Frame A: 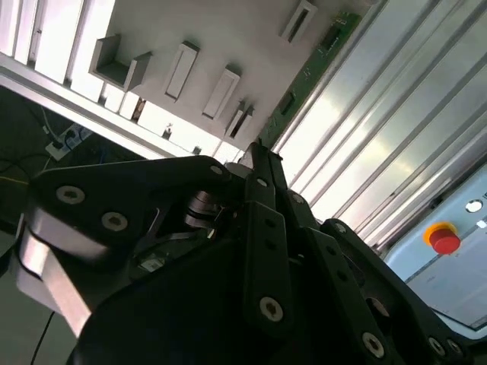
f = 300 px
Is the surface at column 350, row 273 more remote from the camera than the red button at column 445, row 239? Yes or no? No.
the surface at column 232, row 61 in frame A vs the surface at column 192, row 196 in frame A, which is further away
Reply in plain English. The surface at column 232, row 61 in frame A, I'd say.
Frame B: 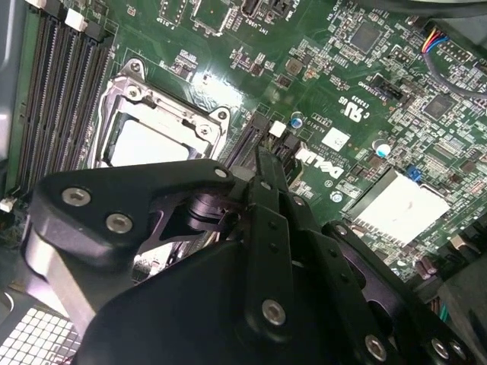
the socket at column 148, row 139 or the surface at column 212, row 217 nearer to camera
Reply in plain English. The surface at column 212, row 217, I think.
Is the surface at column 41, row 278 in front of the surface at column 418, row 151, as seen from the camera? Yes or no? Yes.
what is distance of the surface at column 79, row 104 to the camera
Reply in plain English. Roughly 18.4 cm from the viewpoint.
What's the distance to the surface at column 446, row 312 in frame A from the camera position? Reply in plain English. Roughly 43.8 cm.
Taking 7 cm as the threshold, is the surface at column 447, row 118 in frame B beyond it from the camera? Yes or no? Yes.
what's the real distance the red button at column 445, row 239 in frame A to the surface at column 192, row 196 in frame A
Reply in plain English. Looks like 34.8 cm.
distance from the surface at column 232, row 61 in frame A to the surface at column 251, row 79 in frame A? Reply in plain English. Around 2.6 cm.
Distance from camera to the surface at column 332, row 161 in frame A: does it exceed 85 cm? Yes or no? No.
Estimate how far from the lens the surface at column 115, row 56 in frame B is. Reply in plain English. About 16.8 cm.
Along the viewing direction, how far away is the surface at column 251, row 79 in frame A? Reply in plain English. Looks like 30.8 cm.
